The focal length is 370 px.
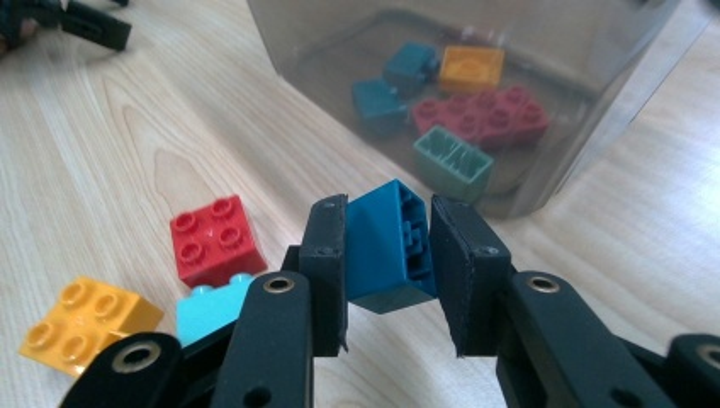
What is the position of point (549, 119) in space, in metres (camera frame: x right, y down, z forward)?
(0.058, -0.026, 0.112)

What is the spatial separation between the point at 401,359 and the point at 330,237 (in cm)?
7.8

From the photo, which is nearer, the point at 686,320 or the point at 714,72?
the point at 686,320

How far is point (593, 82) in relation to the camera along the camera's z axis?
9.7 centimetres

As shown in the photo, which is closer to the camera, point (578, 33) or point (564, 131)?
point (578, 33)

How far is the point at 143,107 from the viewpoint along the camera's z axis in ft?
0.80

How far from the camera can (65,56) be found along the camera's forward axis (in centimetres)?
29.5

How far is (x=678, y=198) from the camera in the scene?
167mm

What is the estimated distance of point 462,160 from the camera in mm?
151

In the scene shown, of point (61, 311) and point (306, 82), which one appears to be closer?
point (61, 311)

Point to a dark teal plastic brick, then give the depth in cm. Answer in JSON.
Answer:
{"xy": [386, 247], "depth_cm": 9.4}

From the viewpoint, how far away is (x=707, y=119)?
195mm

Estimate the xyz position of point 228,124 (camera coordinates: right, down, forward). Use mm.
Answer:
(-80, -48, 226)

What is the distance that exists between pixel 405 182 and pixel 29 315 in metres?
0.18

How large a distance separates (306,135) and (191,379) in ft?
0.55

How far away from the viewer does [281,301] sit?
0.07 meters

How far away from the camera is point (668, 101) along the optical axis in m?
0.21

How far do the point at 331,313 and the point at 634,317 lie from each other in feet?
0.42
